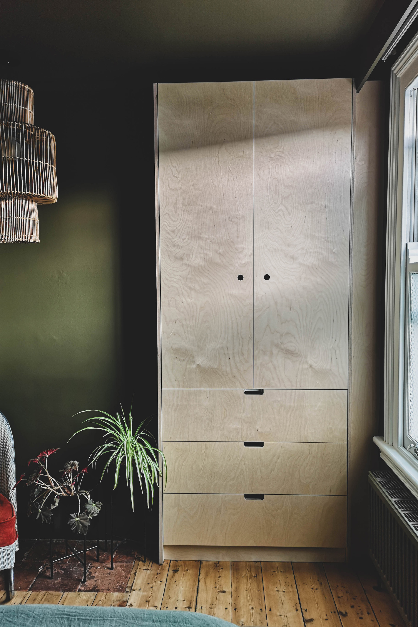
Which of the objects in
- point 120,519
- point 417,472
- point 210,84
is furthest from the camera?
point 120,519

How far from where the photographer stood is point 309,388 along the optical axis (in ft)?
7.26

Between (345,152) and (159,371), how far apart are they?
1.46 meters

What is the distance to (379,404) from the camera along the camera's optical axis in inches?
87.7

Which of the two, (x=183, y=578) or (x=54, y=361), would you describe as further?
(x=54, y=361)

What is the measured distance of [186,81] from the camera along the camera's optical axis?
243cm

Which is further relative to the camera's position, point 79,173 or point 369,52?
point 79,173

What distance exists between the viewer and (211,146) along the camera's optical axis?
7.13 ft

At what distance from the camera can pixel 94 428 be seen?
6.68 feet

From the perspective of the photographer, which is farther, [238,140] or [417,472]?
[238,140]

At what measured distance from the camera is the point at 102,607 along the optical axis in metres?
1.17

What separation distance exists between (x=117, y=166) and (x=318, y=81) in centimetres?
117

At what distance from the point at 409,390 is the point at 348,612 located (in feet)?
3.44

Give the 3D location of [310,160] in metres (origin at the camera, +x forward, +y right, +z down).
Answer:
(2.14, 0.51, -0.77)

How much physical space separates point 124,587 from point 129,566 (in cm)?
17

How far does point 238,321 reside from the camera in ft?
7.23

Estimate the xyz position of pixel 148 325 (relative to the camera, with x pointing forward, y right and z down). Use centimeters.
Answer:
(252, -36, 7)

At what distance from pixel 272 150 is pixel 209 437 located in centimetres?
151

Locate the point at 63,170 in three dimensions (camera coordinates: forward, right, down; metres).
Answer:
(2.50, -0.85, -0.84)

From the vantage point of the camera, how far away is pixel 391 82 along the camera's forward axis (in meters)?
2.01

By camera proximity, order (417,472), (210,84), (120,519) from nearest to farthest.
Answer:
(417,472), (210,84), (120,519)

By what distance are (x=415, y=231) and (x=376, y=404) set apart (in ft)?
2.91

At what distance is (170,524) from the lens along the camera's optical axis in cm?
229
